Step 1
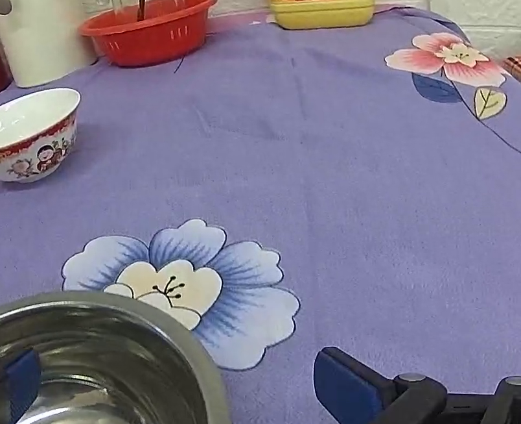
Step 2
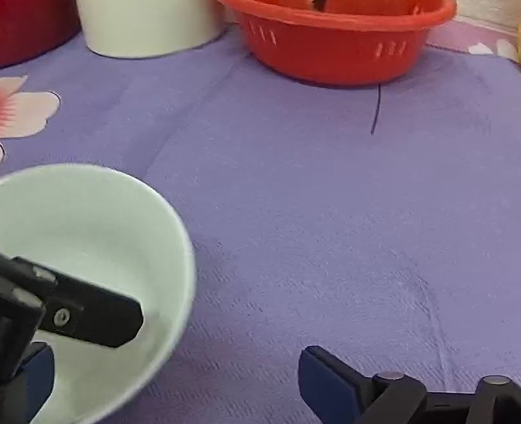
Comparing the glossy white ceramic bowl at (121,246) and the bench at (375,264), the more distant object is the bench.
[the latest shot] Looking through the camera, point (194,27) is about 37.7 centimeters away.
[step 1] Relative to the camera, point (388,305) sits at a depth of 22.8 centimeters.
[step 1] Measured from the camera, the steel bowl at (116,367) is 18.6 centimeters away.
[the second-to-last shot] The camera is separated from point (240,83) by 48.9 centimeters.
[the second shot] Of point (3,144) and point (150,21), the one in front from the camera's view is point (3,144).
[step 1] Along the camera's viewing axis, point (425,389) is 8.8 centimeters out.
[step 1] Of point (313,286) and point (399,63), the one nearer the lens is point (313,286).
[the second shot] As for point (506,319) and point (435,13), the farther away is point (435,13).
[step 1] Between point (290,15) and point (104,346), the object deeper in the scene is point (290,15).
